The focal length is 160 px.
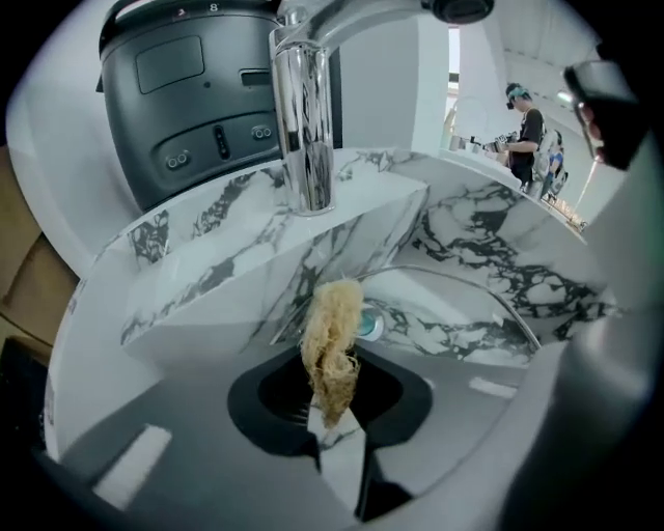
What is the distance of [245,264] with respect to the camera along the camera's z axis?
0.321 ft

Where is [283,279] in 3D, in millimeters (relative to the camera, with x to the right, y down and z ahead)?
(-35, 13, 120)

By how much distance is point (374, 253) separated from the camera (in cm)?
20.0

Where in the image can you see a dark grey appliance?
[198, 94]

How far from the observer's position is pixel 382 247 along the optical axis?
20.7 centimetres

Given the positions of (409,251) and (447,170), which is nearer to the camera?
(447,170)

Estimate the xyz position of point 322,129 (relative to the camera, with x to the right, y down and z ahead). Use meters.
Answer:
(-0.004, -0.101, 0.097)

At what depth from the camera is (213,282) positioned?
0.088 meters

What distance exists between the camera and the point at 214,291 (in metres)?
0.086

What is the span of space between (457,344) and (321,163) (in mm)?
261

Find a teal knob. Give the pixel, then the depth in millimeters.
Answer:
(370,325), 193 millimeters

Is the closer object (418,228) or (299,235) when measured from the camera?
(299,235)

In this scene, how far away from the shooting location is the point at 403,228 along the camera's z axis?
8.70 inches

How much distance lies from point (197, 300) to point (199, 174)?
412 millimetres

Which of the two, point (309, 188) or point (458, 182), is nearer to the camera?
point (309, 188)

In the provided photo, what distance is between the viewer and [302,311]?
165mm

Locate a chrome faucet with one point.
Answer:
[303, 115]

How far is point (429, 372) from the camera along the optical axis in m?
0.141

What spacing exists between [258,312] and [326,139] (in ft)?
0.496

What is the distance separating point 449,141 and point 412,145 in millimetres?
690
